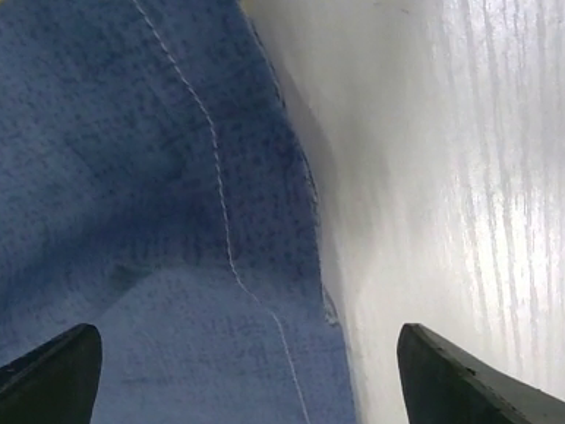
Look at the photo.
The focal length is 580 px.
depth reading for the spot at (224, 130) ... 145 mm
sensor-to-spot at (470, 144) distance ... 146 mm
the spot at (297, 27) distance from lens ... 127 mm
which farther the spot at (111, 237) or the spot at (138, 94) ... The spot at (111, 237)
